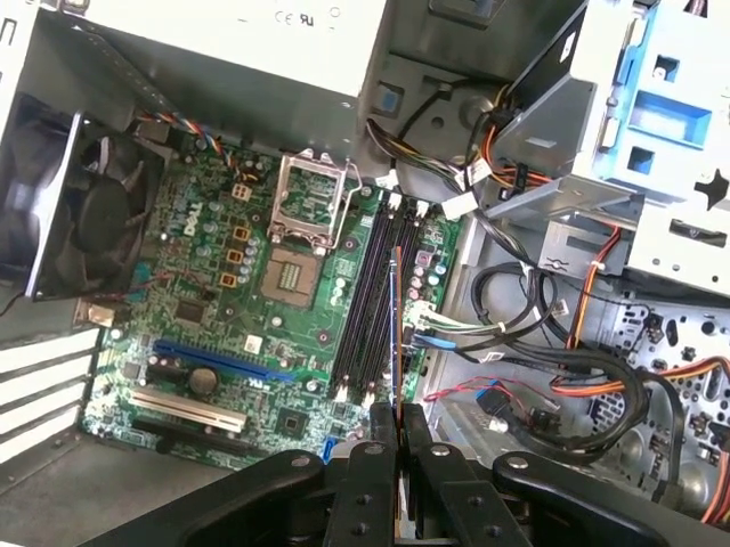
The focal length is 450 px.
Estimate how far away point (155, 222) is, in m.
0.345
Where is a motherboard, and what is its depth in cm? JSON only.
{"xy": [226, 344], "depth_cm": 34.9}
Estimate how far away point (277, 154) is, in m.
0.356
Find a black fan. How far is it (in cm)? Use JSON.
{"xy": [84, 181], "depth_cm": 22.1}
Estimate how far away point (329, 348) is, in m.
0.352
